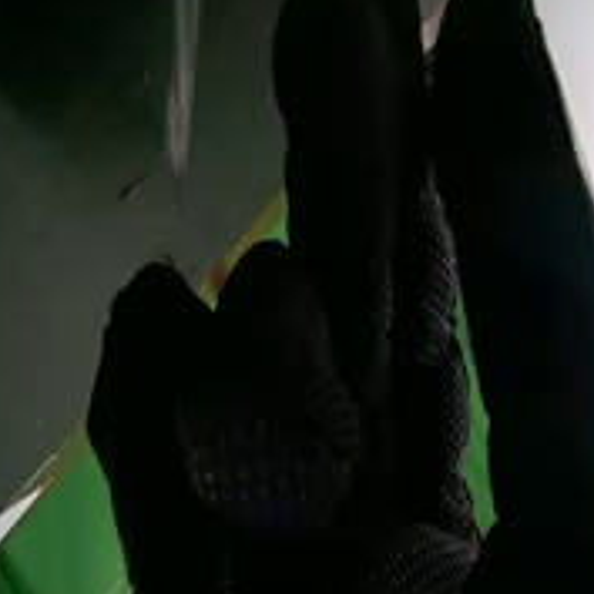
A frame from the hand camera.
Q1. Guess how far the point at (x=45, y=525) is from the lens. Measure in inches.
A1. 48.2 inches

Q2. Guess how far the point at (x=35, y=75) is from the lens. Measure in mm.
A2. 74 millimeters

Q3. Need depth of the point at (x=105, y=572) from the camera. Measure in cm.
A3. 124.2 centimeters

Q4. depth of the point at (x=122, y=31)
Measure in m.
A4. 0.083 meters

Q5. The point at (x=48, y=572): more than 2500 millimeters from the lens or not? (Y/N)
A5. N

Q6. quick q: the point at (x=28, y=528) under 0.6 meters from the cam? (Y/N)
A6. N

